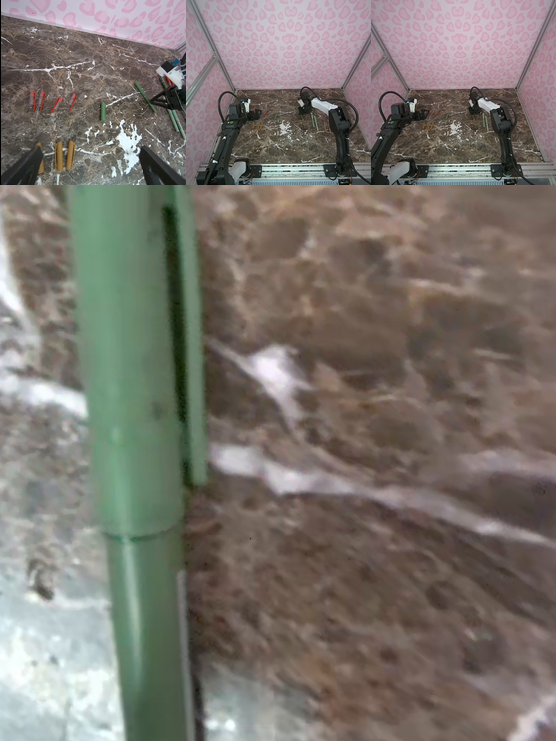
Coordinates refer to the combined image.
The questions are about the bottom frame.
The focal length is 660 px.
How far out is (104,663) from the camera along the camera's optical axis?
0.374ft

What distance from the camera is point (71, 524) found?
10.8 centimetres

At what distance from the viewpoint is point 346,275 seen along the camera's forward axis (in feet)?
0.32

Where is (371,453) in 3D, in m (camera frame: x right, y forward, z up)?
(0.014, 0.104, 0.002)

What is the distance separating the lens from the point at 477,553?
0.11 meters

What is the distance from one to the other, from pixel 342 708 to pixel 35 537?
57 mm

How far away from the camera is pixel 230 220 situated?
0.10m

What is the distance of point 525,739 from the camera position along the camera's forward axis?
0.12m

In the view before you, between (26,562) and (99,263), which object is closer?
(99,263)

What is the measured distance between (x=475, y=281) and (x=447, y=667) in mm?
56

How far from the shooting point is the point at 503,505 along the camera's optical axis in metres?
0.11

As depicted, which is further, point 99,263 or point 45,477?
point 45,477

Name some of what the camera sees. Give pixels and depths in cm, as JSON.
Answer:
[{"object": "green pen", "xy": [165, 700], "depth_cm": 10.5}]

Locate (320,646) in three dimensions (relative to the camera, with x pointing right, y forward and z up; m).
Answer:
(0.006, 0.112, -0.027)

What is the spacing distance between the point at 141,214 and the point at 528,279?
56 mm

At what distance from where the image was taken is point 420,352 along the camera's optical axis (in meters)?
0.10
